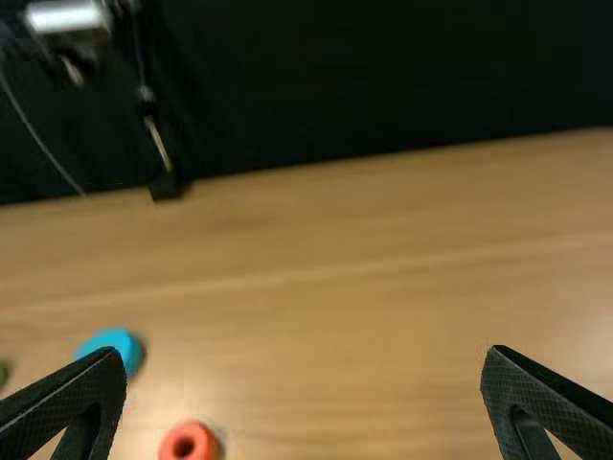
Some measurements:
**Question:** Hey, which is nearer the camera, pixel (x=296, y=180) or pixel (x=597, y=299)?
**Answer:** Pixel (x=597, y=299).

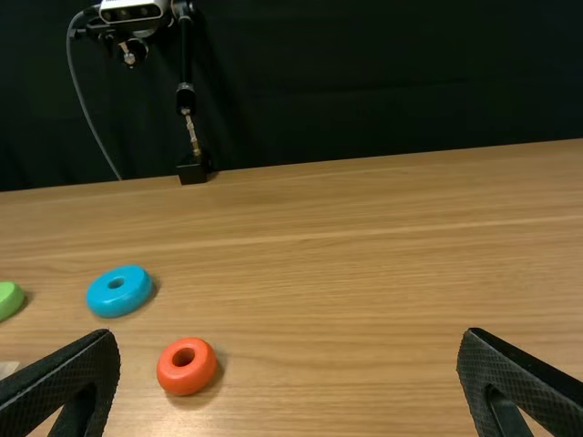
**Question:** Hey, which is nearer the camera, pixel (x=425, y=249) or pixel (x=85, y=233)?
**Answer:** Pixel (x=425, y=249).

